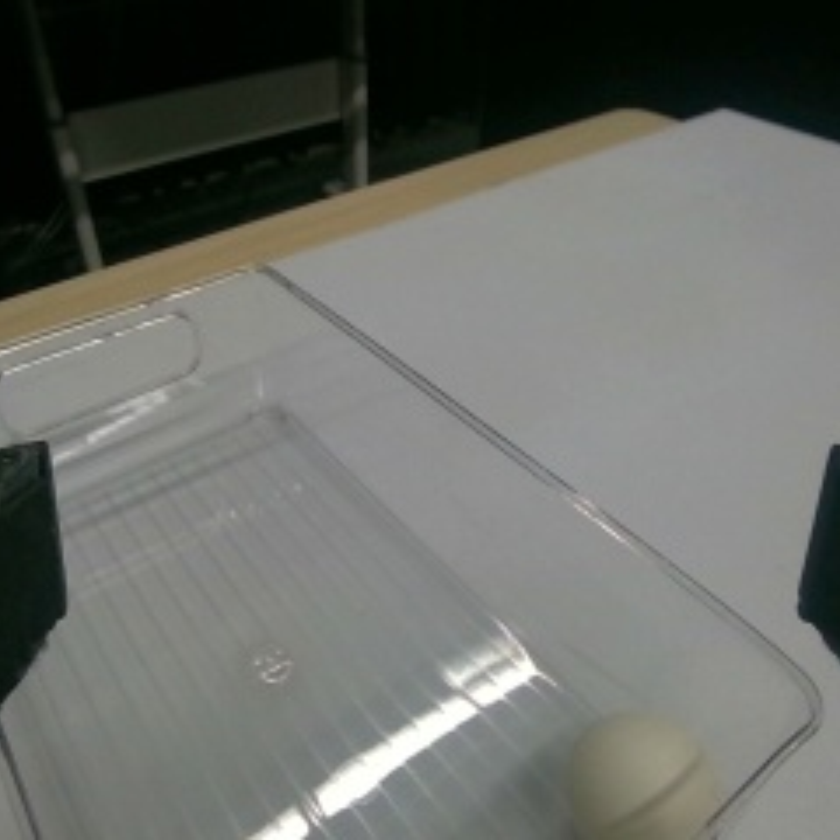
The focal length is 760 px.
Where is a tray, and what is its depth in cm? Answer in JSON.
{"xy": [323, 526], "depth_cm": 31.1}
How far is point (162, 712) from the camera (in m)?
0.249
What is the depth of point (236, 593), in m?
0.285
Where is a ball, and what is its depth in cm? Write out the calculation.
Position in the image: (635, 771)
Edges: (568, 777), (715, 777)
Size in the image = 715 - 568 = 147 px
Actual size: about 3.7 cm
Distance = focal length * actual size / size in the image = 760 * 3.7 / 147 = 19.1 cm
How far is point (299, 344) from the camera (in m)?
0.412
